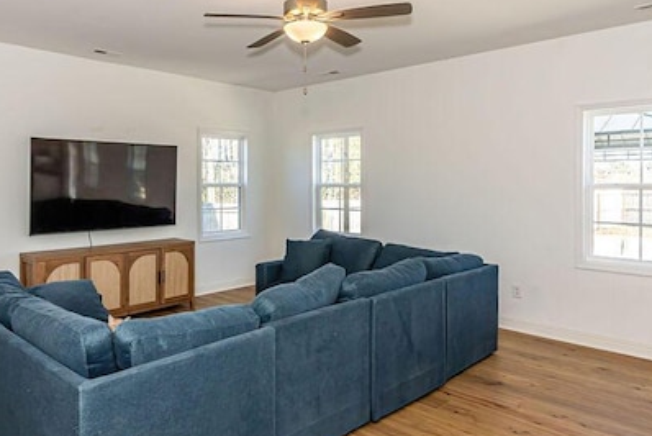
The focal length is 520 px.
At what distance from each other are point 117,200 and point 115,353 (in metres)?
3.72

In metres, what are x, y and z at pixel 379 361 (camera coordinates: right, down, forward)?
(0.30, 0.85, 3.19)

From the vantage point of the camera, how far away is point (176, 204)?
6.08 m

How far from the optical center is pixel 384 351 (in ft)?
10.6

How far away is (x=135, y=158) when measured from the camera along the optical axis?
5458 millimetres

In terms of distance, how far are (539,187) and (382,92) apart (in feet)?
6.76

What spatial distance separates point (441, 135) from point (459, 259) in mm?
1969

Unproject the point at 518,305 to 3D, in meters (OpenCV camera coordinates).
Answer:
(1.81, 0.84, 5.36)

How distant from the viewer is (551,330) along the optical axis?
5.15 metres

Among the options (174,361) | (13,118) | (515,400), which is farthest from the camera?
(13,118)

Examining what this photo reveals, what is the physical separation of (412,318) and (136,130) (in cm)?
383

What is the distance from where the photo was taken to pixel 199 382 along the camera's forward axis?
204cm

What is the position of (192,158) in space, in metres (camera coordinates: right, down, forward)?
(-1.66, -0.74, 6.28)

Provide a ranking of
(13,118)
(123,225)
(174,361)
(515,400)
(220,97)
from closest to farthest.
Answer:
(174,361)
(515,400)
(13,118)
(123,225)
(220,97)

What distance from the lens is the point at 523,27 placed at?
15.0 feet

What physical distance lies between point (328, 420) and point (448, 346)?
4.37ft

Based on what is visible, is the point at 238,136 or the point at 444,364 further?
the point at 238,136

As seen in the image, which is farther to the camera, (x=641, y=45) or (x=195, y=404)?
(x=641, y=45)

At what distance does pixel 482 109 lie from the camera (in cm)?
550

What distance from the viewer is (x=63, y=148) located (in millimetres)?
4804

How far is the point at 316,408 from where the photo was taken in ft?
9.08

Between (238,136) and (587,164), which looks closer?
(587,164)

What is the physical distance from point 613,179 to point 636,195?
0.22m
